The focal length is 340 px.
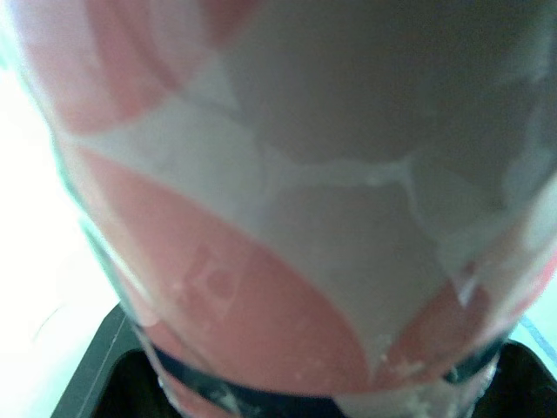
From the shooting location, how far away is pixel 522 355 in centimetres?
6.2

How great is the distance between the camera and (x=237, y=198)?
68 mm

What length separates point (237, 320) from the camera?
0.209 feet

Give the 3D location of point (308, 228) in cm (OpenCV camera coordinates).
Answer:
(0.6, 0.4, 6.8)

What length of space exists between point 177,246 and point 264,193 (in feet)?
0.068

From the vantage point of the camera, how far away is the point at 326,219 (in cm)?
6.9

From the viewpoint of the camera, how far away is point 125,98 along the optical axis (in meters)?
0.077

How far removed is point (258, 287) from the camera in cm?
6.5

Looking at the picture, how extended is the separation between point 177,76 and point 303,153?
3.2 centimetres

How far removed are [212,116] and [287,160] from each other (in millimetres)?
18

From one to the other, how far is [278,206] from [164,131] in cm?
3.0

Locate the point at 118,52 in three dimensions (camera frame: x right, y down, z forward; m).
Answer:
(-0.036, -0.035, 0.076)

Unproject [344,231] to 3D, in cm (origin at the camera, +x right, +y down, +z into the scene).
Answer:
(1.3, 0.5, 7.0)

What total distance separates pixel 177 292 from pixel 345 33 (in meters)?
0.061

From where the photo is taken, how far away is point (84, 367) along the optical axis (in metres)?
0.058

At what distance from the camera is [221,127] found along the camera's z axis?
0.071 metres

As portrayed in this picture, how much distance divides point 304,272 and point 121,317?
0.035 m

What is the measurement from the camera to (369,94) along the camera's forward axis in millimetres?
72
